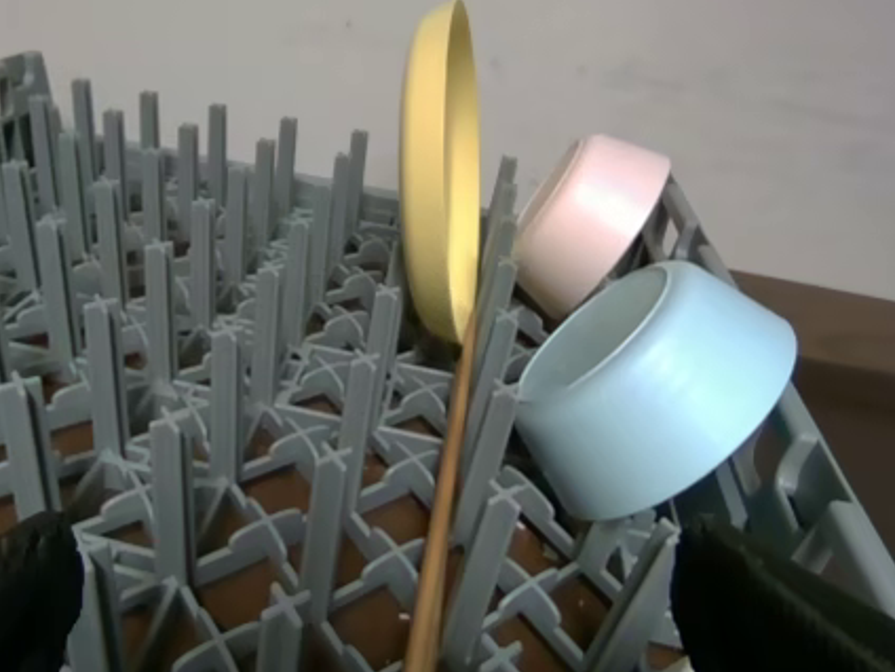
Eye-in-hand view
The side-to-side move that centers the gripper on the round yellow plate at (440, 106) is 3.1 centimeters to the right.
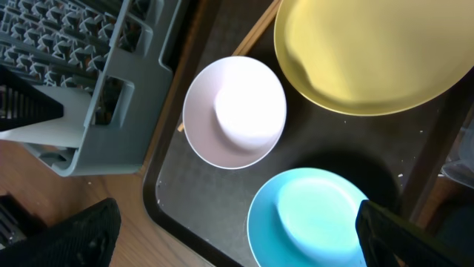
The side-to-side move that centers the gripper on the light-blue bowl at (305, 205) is 7.6 centimeters to the right.
